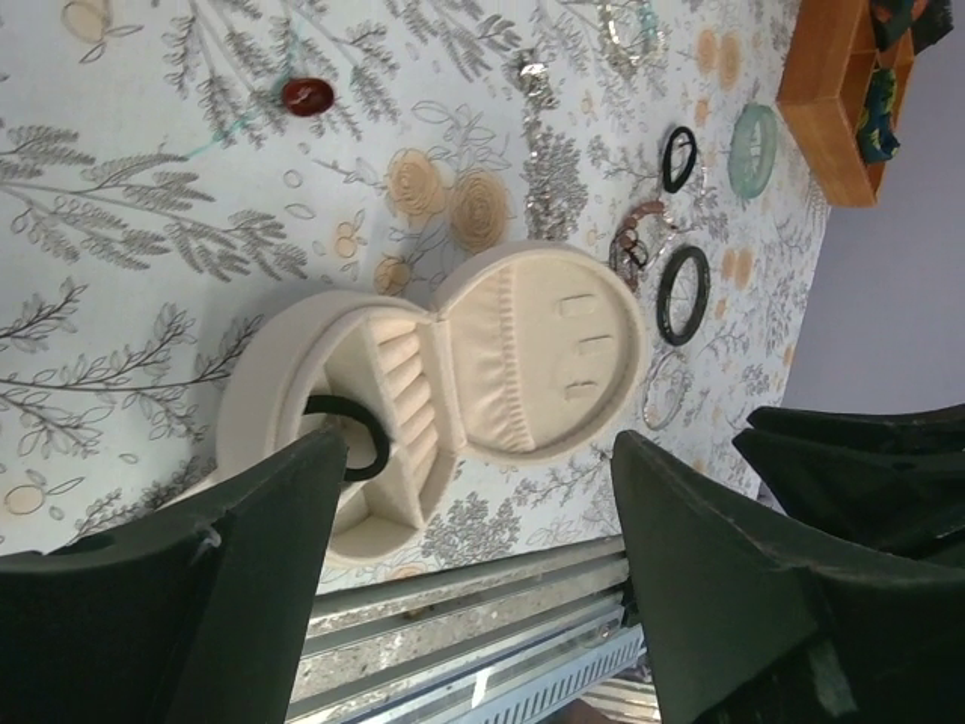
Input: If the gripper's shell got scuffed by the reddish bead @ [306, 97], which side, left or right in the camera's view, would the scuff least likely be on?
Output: right
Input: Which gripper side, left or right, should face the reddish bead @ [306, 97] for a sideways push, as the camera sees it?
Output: left
